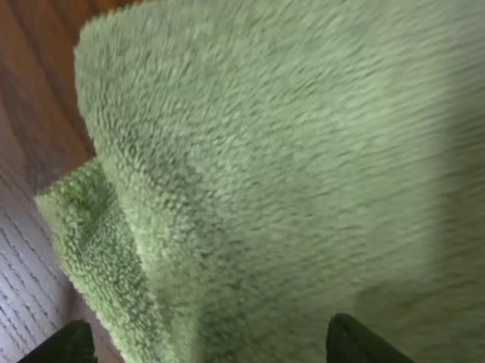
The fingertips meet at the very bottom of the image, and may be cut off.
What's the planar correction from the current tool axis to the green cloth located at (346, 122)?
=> right 1.7 inches and up 1.7 inches
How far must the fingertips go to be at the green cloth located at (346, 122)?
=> 3.0 inches
